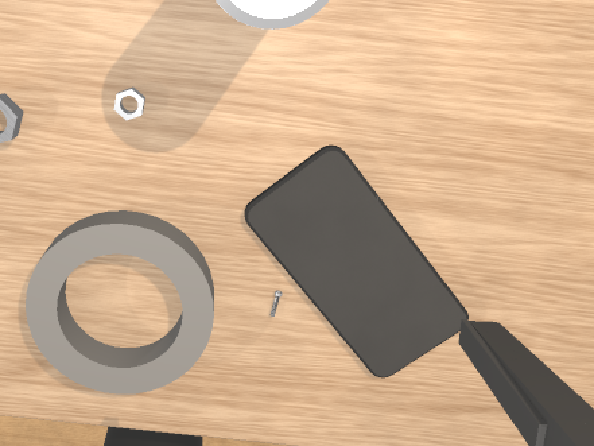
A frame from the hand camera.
The range from the camera to the spot at (93, 142) is 15.2 inches.
The distance separating the nut at (123, 109) and the phone at (356, 262) is roughly 6.6 inches.
From where the picture was taken, the spot at (314, 179) is about 15.8 inches away.
The picture puts the phone at (356, 262) at a depth of 16.6 inches.
Relative to the camera, the nut at (123, 109) sits at a depth of 14.9 inches.
